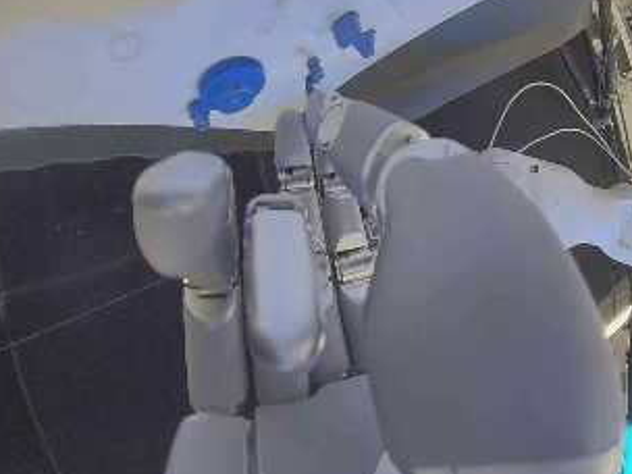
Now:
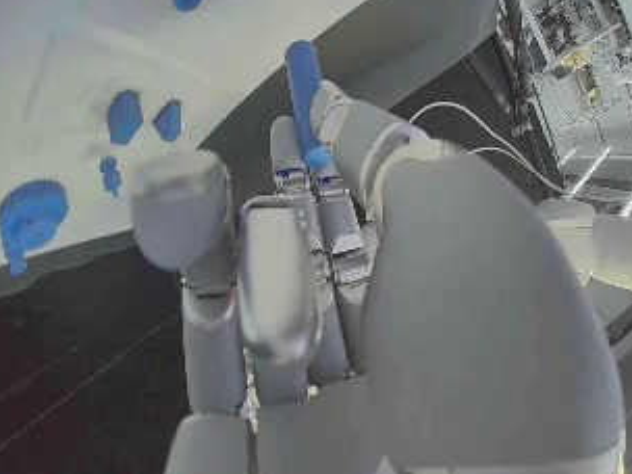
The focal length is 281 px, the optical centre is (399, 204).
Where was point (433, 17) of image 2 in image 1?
[543, 9]
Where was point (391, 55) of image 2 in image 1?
[506, 34]
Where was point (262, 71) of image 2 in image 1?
[426, 26]
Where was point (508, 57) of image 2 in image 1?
[595, 54]
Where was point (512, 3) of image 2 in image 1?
[605, 5]
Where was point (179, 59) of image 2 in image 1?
[391, 1]
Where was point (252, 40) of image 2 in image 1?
[433, 2]
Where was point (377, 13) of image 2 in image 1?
[508, 0]
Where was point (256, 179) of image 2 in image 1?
hidden
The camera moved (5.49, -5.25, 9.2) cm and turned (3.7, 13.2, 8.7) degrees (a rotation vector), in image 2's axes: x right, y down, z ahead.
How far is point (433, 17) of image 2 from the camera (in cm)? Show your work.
Match in image 1: (543, 9)
Lens distortion: too large to triangulate
Depth ≈ 33.7 cm
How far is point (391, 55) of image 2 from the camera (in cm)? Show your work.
Match in image 1: (506, 34)
Lens distortion: too large to triangulate
Depth ≈ 37.7 cm
